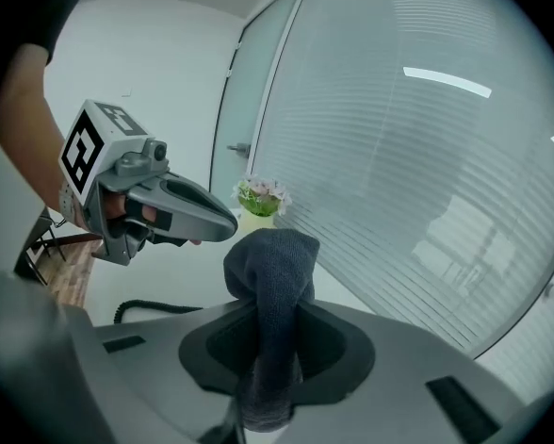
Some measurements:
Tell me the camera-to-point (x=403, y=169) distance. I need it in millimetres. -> 247 millimeters.
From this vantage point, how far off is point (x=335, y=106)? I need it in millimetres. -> 344 millimeters.
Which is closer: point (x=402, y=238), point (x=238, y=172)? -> Point (x=402, y=238).
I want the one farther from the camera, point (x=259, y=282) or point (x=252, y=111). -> Point (x=252, y=111).
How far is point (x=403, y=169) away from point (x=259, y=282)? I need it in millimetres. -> 370 millimeters.
